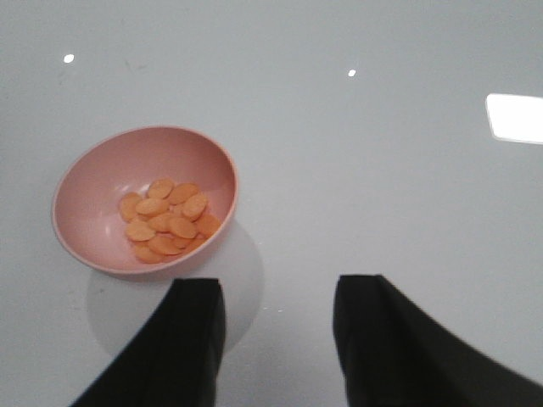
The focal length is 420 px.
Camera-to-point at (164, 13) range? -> 55.1 cm
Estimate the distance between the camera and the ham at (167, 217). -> 33.5 cm
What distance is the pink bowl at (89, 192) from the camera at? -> 33.0 cm
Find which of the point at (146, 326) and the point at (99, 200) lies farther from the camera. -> the point at (99, 200)
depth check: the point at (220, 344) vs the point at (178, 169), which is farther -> the point at (178, 169)
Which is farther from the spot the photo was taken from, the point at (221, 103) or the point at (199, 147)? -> the point at (221, 103)
